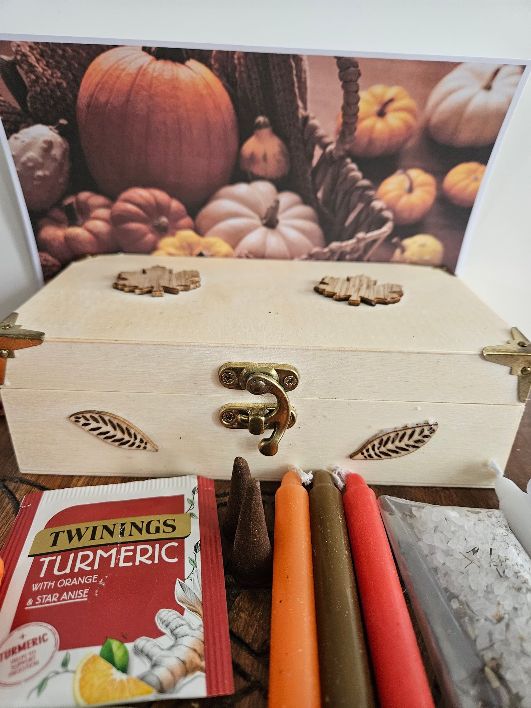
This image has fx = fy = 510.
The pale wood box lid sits 19.8 centimetres from the camera.
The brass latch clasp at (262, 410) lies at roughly 18.6 centimetres from the camera.
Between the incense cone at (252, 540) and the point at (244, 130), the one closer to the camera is the incense cone at (252, 540).
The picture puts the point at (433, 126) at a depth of 22.6 centimetres.
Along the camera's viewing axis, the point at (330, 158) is 23.3 centimetres out.
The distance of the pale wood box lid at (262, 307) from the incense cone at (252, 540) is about 8.6 centimetres.
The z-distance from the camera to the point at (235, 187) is 23.8 centimetres.
